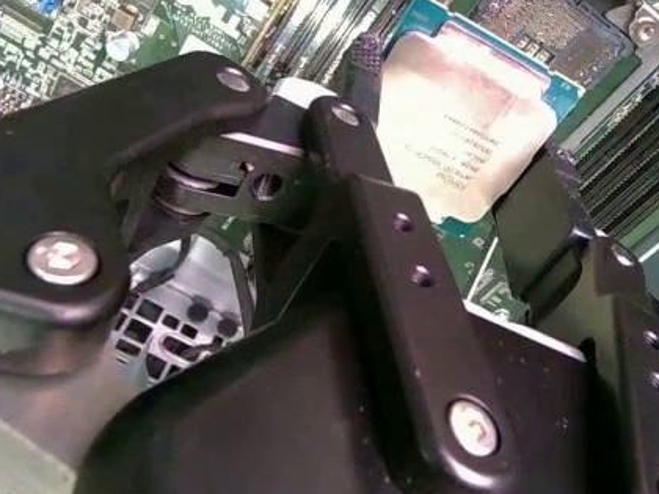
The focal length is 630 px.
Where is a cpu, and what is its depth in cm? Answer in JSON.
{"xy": [485, 118], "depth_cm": 14.3}
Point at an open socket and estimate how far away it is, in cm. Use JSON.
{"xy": [549, 3], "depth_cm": 20.4}
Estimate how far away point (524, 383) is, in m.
0.081
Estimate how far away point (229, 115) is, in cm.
9.8
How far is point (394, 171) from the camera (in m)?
0.149
